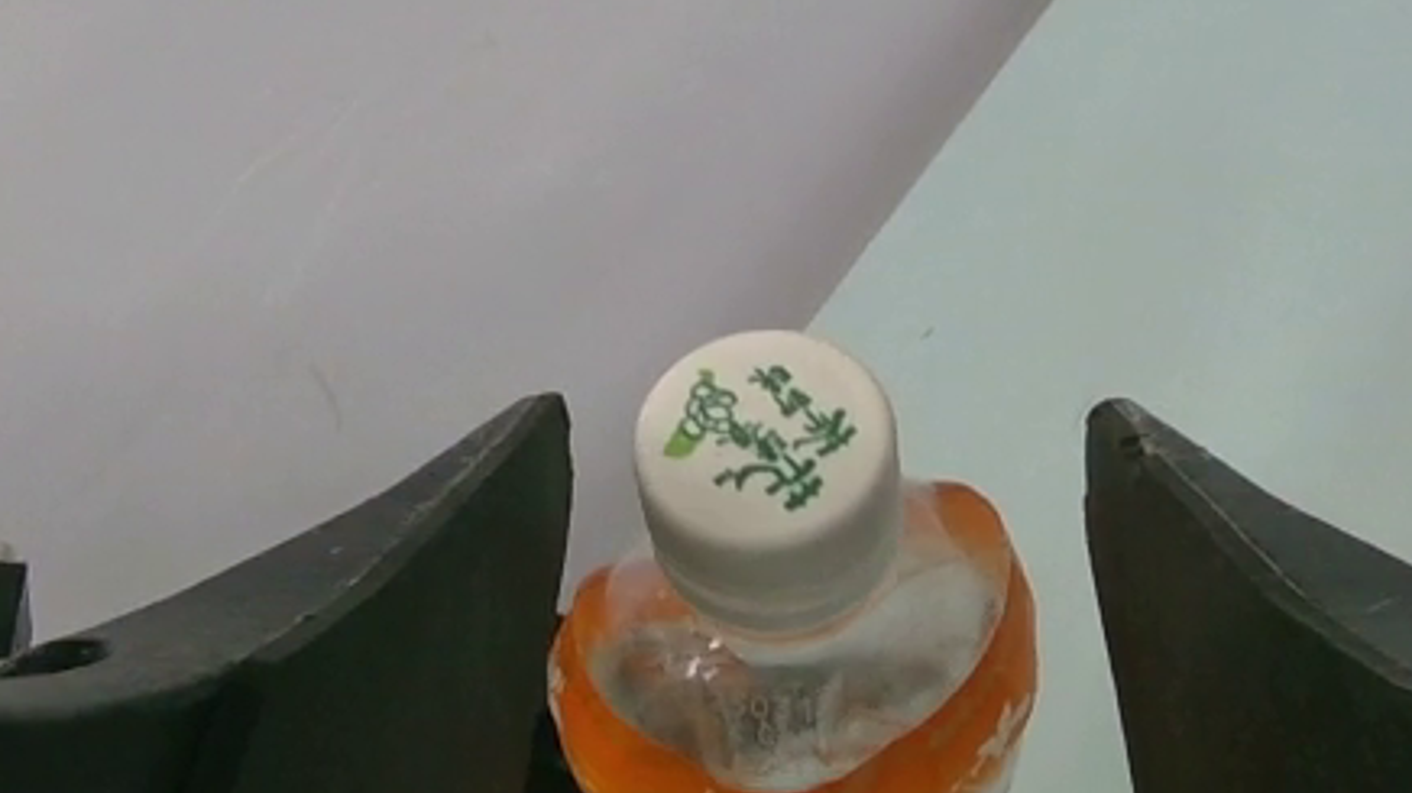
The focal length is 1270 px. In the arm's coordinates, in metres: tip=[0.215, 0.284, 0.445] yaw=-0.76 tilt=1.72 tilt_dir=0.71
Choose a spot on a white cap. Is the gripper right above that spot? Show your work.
White cap: pixel (765, 441)
Going straight down, the gripper lands at: (823, 430)
Gap right in the picture ≈ -0.004 m
Gap up in the picture ≈ -0.004 m
Picture right, in the arm's axes = (cos(yaw), sin(yaw)) = (cos(-0.76), sin(-0.76)) = (0.725, -0.689)
Picture up, in the arm's axes = (-sin(yaw), cos(yaw)) = (0.689, 0.725)
Move = gap right × picture right + gap up × picture up = -0.004 × (0.725, -0.689) + (-0.004) × (0.689, 0.725) = (-0.006, 0.000) m
New position = tip + move = (0.215, 0.284) + (-0.006, 0.000) = (0.209, 0.284) m
Length of the move = √((-0.006)² + 0.000²) = 0.006 m
Lined up (within 0.02 m)? 0.006 < 0.02, so yes
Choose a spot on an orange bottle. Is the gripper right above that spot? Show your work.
Orange bottle: pixel (795, 691)
Going straight down, the gripper lands at: (823, 430)
Gap right in the picture ≈ -0.023 m
Gap up in the picture ≈ -0.014 m
Picture right, in the arm's axes = (cos(yaw), sin(yaw)) = (cos(-0.76), sin(-0.76)) = (0.725, -0.689)
Picture up, in the arm's axes = (-sin(yaw), cos(yaw)) = (0.689, 0.725)
Move = gap right × picture right + gap up × picture up = -0.023 × (0.725, -0.689) + (-0.014) × (0.689, 0.725) = (-0.026, 0.006) m
New position = tip + move = (0.215, 0.284) + (-0.026, 0.006) = (0.189, 0.290) m
Length of the move = √((-0.026)² + 0.006²) = 0.027 m
Lined up (within 0.02 m)? 0.027 ≥ 0.02, so no
